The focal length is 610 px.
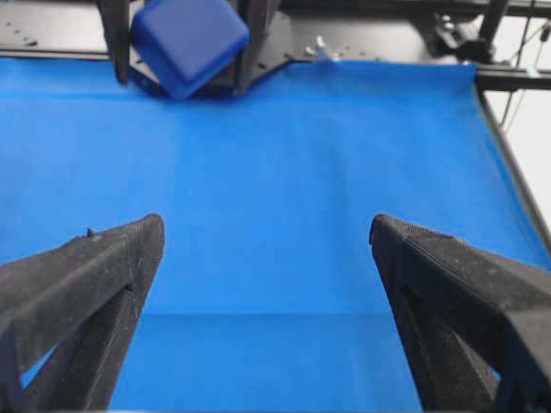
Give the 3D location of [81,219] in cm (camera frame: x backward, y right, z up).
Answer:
(-49.7, -15.9, -1.1)

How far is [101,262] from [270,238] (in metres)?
0.384

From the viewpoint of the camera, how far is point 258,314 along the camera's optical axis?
0.454m

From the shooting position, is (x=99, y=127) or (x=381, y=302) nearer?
(x=381, y=302)

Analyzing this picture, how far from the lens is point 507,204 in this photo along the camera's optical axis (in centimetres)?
55.5

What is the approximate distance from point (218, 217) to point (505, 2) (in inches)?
17.33

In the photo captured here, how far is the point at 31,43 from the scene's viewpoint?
2.157ft

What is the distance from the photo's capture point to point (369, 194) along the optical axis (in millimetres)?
548

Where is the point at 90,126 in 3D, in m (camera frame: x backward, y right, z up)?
(-0.574, -0.176, 0.077)

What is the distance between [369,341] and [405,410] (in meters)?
0.055

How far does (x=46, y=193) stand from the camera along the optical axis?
1.684 feet

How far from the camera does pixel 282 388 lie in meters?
0.417

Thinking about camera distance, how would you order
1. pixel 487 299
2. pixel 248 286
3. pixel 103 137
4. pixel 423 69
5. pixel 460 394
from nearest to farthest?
pixel 487 299 < pixel 460 394 < pixel 248 286 < pixel 103 137 < pixel 423 69

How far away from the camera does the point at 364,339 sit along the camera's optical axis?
0.449m

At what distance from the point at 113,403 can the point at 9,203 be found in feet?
0.672

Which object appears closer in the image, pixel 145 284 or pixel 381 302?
pixel 145 284

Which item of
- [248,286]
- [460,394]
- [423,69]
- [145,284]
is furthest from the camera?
[423,69]

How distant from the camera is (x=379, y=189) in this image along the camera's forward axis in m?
0.553

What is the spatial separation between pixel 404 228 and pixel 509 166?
48.6cm

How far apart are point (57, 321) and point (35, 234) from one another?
0.412m

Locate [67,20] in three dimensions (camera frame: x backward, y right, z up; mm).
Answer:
(-697, -241, 215)

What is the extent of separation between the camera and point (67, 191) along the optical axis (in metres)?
0.517

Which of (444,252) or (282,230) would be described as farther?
(282,230)
